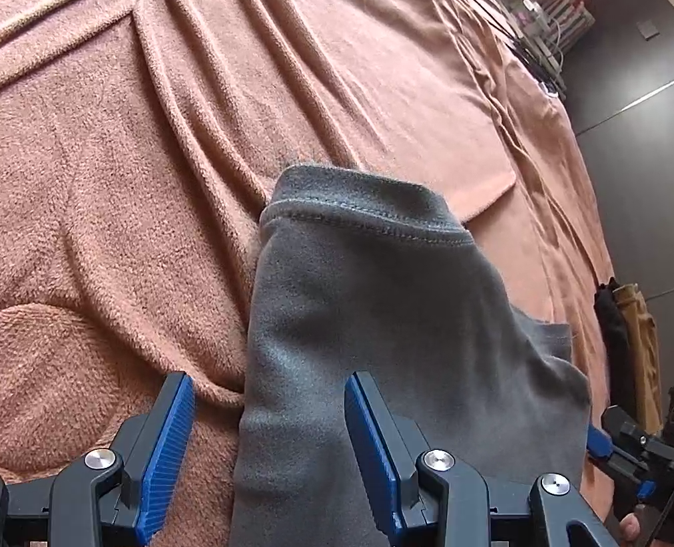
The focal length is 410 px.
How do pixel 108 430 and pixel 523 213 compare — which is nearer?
pixel 108 430

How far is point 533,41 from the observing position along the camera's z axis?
1205 millimetres

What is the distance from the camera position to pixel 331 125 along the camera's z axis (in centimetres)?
20.7

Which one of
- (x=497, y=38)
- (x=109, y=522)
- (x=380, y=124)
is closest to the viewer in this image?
(x=109, y=522)

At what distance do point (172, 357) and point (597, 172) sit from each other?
5.644ft

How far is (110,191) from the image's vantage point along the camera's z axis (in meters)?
0.124

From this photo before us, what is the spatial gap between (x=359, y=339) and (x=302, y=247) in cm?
3.7

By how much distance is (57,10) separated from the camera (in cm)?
12.5

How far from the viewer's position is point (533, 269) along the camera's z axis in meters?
0.346

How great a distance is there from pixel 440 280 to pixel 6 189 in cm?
16.0

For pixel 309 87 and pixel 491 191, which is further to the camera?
pixel 491 191

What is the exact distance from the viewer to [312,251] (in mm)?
135

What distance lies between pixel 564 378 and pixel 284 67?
257 millimetres

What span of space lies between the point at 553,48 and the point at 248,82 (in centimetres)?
162.2

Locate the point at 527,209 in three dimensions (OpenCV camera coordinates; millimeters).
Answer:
(199, -63, 383)

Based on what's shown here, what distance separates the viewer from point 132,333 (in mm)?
113

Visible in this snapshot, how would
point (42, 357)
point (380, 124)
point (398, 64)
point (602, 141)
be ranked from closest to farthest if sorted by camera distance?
point (42, 357) → point (380, 124) → point (398, 64) → point (602, 141)

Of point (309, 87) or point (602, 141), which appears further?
point (602, 141)

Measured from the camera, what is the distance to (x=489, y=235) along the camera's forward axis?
30.8 cm

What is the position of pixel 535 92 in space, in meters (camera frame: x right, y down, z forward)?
(0.320, -0.274, 0.534)

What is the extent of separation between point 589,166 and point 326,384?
66.89 inches

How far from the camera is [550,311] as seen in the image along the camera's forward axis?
0.344m

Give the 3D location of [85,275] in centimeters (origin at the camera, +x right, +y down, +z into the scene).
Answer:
(-7.7, 0.1, 10.8)
